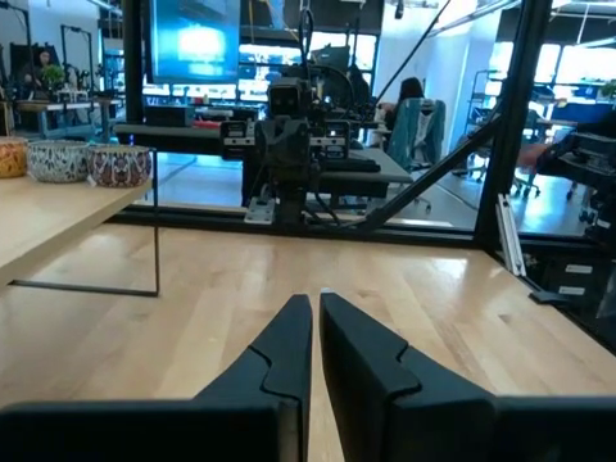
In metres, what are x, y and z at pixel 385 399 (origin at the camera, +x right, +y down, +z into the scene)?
(0.011, 0.025, 0.061)

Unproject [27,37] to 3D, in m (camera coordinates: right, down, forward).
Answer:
(-2.977, -2.057, 4.159)

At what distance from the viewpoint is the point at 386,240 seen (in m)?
0.800

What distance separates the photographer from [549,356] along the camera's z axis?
469mm

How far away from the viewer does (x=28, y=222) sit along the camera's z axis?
0.934 feet

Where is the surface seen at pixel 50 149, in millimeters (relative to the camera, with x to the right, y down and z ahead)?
(-259, -82, 396)

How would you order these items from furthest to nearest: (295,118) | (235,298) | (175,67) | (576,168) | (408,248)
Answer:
(175,67) → (576,168) → (408,248) → (295,118) → (235,298)

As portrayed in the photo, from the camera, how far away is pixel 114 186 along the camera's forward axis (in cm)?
40.2

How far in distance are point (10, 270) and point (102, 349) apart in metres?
0.198

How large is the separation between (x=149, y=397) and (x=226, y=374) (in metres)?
0.321

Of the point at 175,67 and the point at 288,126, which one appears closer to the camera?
the point at 288,126

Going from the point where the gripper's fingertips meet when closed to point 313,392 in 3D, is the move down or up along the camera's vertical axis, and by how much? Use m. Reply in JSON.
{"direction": "down", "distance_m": 0.123}

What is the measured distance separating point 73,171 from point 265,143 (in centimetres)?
25.1

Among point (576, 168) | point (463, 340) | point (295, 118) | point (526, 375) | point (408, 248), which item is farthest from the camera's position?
point (576, 168)

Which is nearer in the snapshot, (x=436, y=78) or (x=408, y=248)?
(x=408, y=248)

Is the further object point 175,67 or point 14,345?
point 175,67

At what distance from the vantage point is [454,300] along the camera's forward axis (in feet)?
1.907

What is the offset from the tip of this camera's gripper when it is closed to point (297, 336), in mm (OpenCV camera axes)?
(-3, 0, -31)

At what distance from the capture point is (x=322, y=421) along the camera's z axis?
1.104 ft

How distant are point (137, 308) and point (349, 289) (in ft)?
0.920

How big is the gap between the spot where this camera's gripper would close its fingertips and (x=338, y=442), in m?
0.253

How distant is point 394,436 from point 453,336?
46.7cm

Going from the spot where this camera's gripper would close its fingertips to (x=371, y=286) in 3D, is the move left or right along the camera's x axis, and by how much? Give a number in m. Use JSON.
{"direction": "right", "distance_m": 0.088}

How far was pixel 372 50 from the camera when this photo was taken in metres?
4.145

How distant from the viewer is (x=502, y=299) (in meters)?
0.601

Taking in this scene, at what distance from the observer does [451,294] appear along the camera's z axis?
23.57 inches

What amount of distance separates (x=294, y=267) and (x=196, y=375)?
28.7 cm
